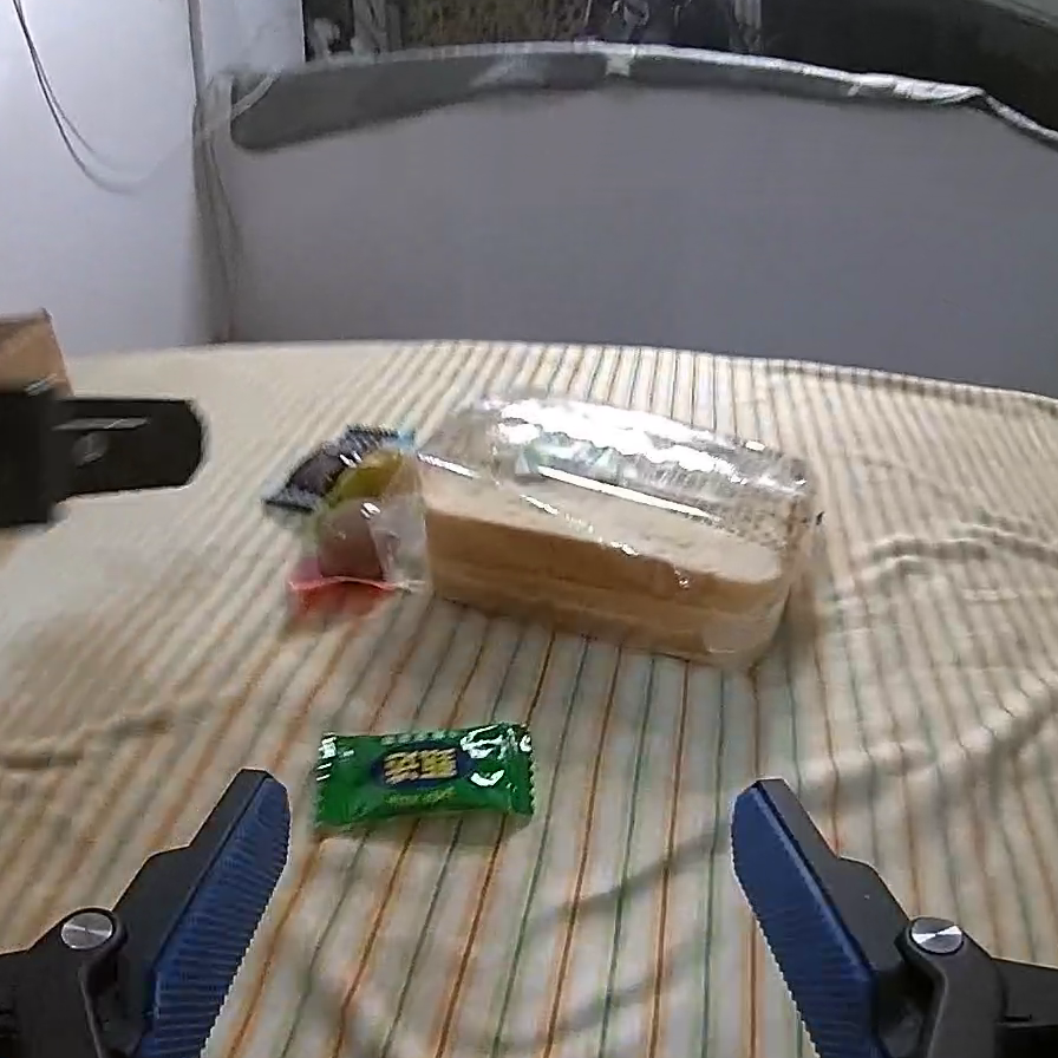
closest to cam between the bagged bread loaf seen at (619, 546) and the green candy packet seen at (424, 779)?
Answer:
the green candy packet
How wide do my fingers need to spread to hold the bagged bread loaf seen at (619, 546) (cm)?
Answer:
10.6 centimeters
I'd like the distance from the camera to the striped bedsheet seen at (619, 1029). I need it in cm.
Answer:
11.2 centimeters
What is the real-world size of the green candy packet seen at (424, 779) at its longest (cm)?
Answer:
4.9 centimeters
